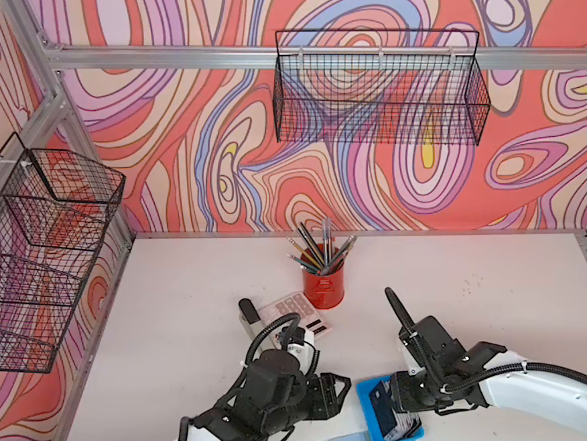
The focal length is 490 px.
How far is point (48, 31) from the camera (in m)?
0.895
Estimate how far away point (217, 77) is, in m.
0.979
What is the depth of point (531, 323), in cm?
106.5
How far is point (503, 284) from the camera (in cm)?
115.3
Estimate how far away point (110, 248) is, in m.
1.218
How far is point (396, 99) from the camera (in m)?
1.072
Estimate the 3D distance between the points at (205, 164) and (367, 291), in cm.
47.5
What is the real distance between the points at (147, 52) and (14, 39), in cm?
21.7
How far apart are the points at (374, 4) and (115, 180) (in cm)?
55.9
